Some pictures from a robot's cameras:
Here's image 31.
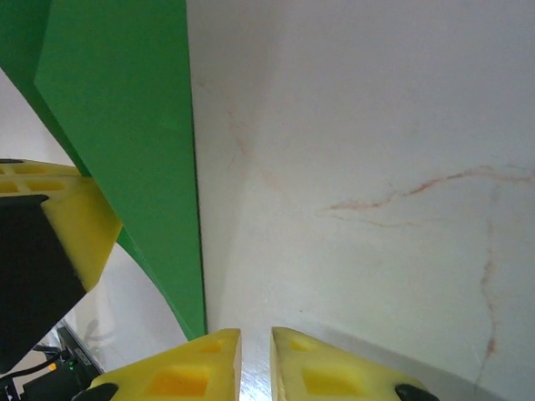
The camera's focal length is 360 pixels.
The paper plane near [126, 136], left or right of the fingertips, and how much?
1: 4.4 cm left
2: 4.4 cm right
1
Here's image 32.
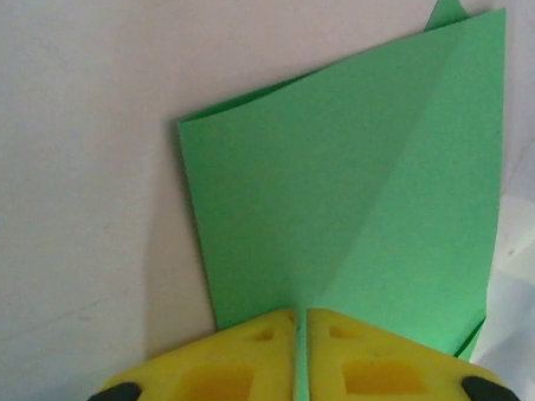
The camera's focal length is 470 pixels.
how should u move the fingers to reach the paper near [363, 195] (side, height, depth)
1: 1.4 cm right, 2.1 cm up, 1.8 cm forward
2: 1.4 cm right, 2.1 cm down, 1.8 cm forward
1
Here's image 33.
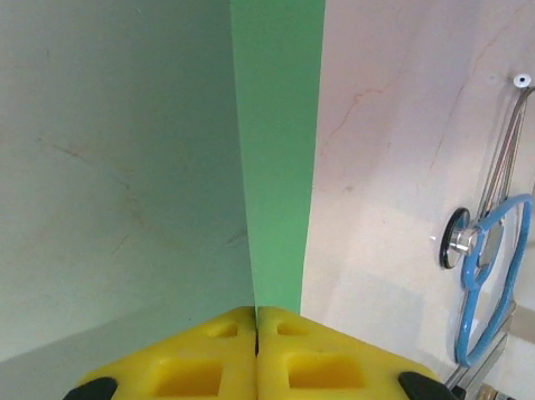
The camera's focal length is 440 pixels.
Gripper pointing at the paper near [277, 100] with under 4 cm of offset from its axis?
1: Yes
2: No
1
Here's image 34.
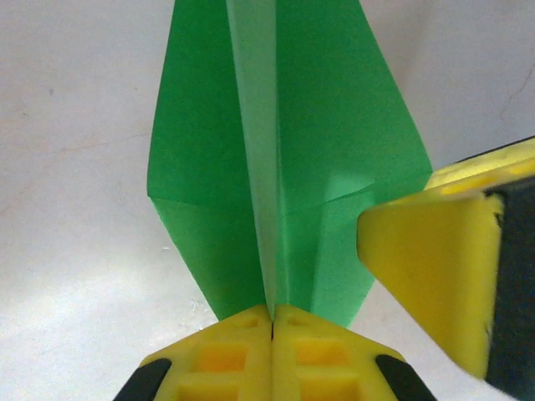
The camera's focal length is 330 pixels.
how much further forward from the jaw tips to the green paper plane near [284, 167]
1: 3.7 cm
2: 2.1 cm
1
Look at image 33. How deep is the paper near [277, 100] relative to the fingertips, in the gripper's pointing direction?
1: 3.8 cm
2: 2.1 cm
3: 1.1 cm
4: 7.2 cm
4
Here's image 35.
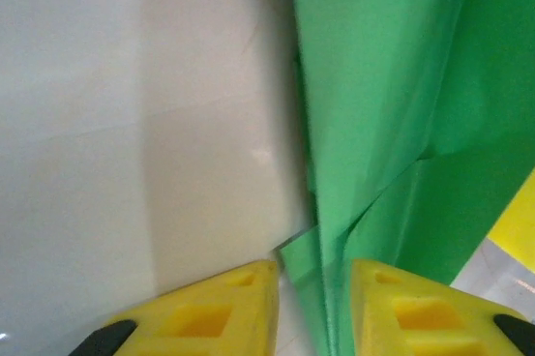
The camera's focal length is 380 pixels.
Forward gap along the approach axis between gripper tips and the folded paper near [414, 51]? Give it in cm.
2.7 cm
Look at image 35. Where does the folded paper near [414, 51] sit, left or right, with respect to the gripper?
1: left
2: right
2
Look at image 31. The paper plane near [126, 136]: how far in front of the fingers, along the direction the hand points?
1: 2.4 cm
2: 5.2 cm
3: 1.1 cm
2
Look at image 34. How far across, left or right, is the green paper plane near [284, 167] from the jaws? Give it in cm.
0.4 cm right
